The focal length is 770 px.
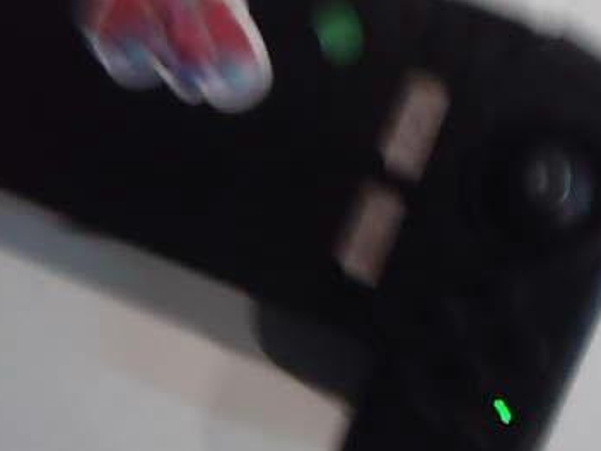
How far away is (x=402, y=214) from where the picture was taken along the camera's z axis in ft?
0.526

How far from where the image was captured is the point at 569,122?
0.148 metres

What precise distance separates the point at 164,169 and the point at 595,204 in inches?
3.66

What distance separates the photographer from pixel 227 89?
0.575 feet

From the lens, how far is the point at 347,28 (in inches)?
6.70

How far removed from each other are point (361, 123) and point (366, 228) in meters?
0.023

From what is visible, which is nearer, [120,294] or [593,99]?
[593,99]

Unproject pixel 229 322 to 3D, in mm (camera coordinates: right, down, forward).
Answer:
(-18, 25, 205)

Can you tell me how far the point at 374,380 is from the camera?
15.8 cm

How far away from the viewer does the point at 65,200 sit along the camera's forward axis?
183mm

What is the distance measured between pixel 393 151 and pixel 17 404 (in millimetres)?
130

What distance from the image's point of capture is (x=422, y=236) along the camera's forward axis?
15.8 cm

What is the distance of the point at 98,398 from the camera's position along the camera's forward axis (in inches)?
8.46

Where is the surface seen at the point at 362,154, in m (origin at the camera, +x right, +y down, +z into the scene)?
(0.013, -0.015, 0.166)

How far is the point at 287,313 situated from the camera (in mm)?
171

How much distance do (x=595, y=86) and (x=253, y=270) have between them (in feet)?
0.264

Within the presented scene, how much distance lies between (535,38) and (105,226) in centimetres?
10.2

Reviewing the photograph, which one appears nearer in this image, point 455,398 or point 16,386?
point 455,398

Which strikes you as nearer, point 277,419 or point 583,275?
point 583,275

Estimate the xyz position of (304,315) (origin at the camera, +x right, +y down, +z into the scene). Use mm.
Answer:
(1, 19, 169)

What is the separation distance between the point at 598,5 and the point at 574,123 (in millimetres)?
51
